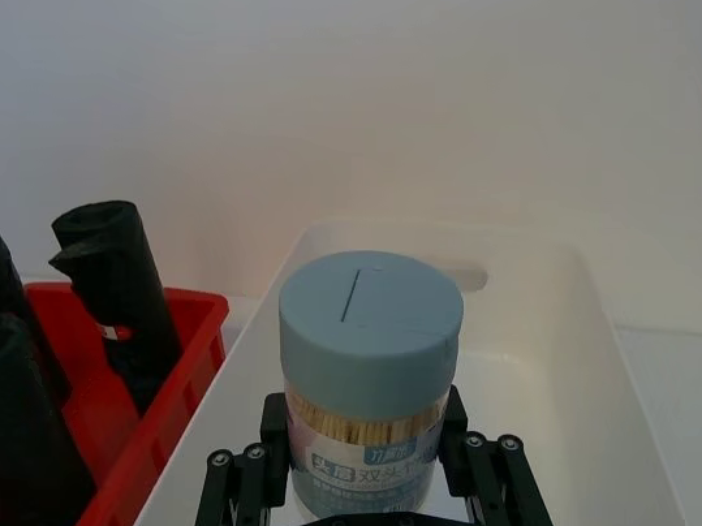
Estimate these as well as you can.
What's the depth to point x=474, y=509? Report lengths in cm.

12.6

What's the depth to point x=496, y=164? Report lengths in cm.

38.5

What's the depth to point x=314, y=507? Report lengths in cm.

14.3

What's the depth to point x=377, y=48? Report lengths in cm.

35.7

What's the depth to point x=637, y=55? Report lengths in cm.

32.8

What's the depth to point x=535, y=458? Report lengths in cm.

32.9

